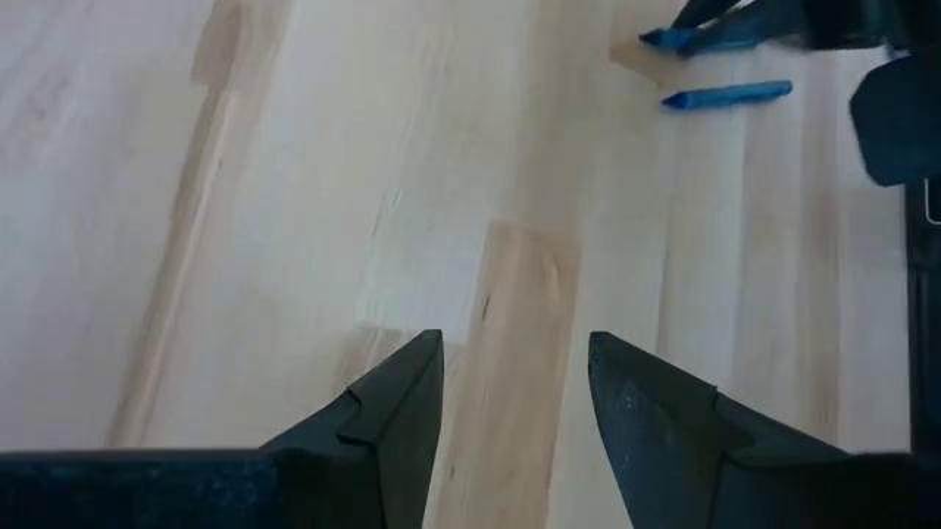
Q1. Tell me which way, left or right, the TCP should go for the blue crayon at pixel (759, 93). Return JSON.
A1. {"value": "right"}

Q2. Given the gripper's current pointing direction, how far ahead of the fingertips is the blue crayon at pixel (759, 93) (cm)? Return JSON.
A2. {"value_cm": 17.1}

